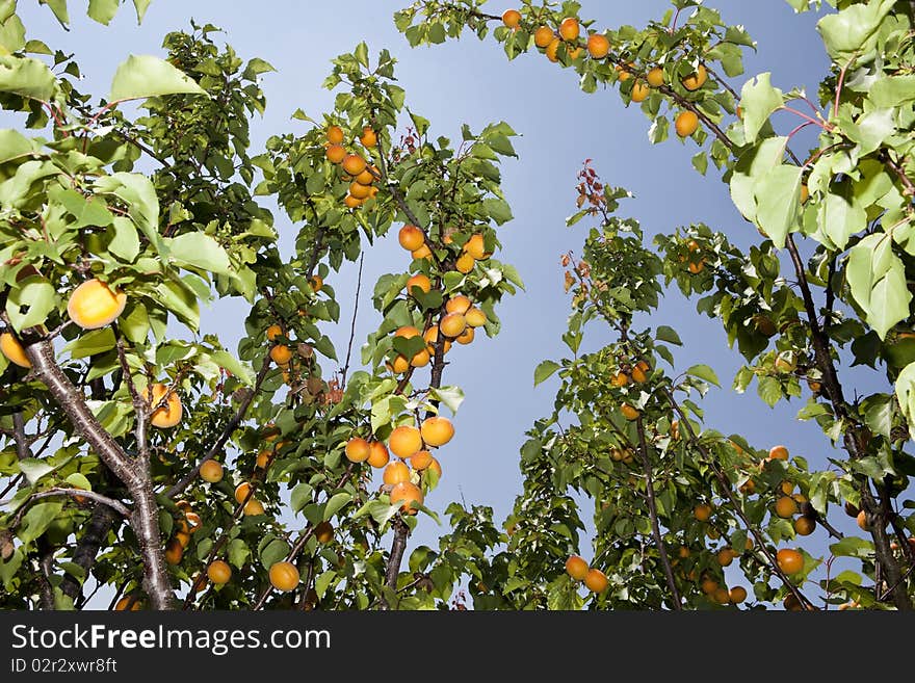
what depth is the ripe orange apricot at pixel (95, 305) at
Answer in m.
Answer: About 0.672 meters.
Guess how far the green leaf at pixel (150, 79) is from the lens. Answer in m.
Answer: Depth: 0.675 meters.
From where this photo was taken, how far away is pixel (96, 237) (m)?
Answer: Roughly 0.693 meters from the viewpoint.
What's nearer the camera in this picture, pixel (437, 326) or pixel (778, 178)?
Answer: That would be pixel (778, 178).
